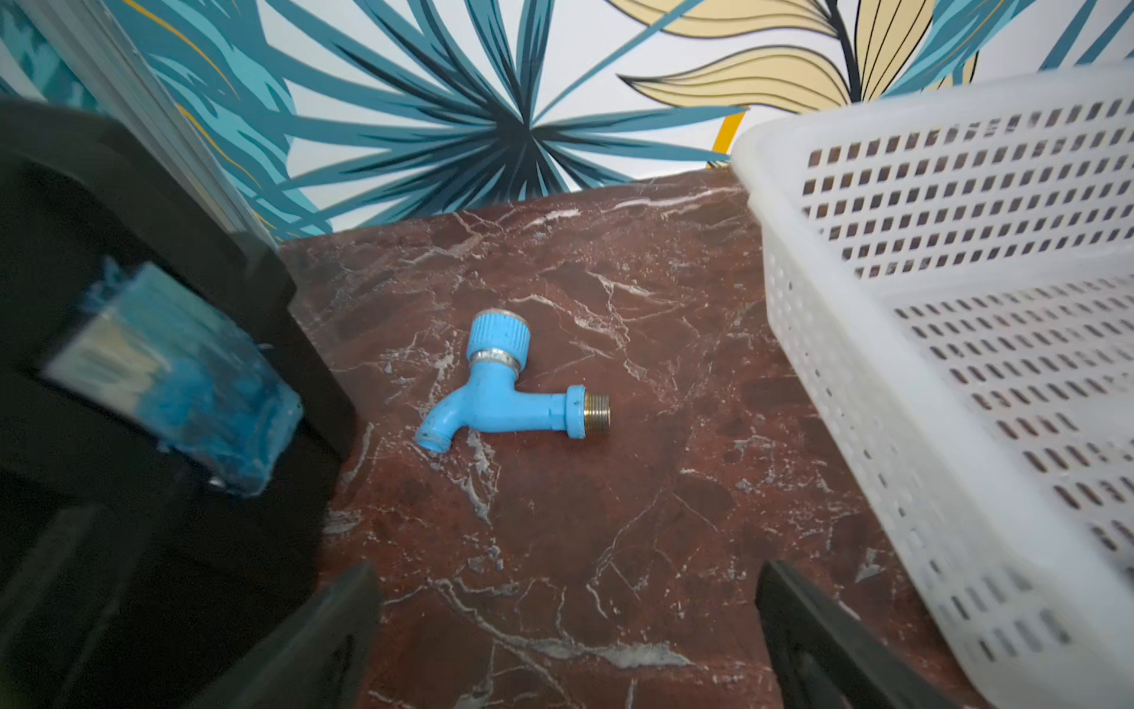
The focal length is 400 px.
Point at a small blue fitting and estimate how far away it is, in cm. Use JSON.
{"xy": [486, 407], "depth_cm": 22.0}
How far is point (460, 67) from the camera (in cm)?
35.2
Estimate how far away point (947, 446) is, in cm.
9.3
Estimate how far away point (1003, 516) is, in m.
0.083
